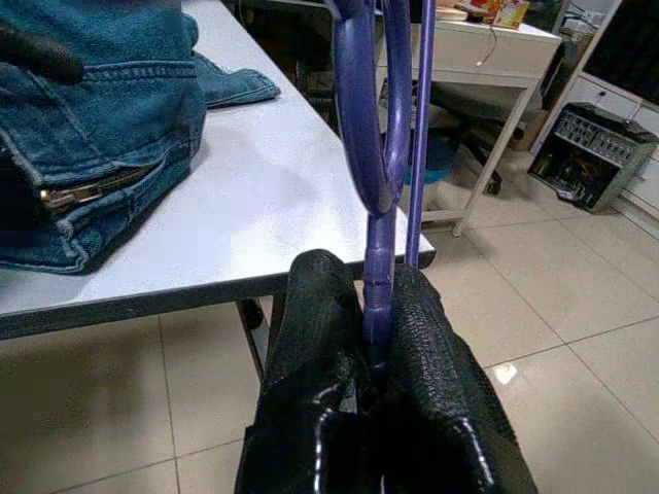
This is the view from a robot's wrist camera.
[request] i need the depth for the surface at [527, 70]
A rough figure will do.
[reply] 44 inches.
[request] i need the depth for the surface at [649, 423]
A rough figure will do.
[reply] 39 inches.
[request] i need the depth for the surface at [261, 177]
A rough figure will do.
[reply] 12 inches.
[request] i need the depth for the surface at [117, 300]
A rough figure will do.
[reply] 8 inches.
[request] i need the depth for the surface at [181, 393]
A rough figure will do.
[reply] 35 inches.
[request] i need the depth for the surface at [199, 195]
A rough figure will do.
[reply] 11 inches.
